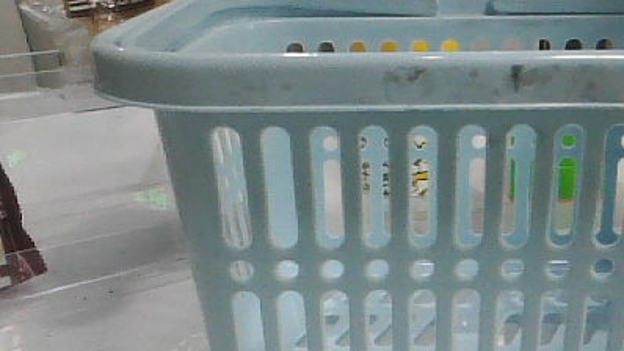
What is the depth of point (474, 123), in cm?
29.5
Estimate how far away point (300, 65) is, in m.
0.267
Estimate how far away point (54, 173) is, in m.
0.716
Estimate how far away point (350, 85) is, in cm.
27.0
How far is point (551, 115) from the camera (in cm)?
29.4
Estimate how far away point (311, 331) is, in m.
0.340
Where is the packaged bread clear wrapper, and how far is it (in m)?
(66, 5), 0.546 m
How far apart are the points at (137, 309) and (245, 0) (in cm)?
20.1
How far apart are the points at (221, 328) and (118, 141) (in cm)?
54.4
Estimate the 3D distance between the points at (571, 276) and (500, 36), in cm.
20.5
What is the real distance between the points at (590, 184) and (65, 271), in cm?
38.3
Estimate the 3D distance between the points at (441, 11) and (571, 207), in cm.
21.5
